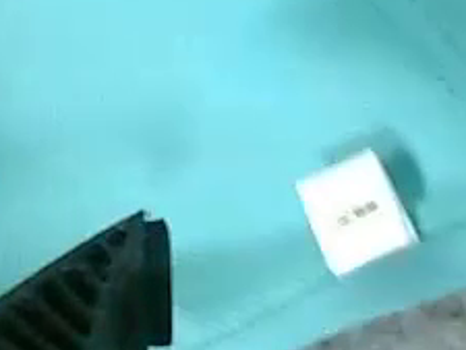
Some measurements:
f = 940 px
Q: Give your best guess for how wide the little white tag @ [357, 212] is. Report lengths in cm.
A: 1.7
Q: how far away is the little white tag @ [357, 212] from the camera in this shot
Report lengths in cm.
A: 16.4
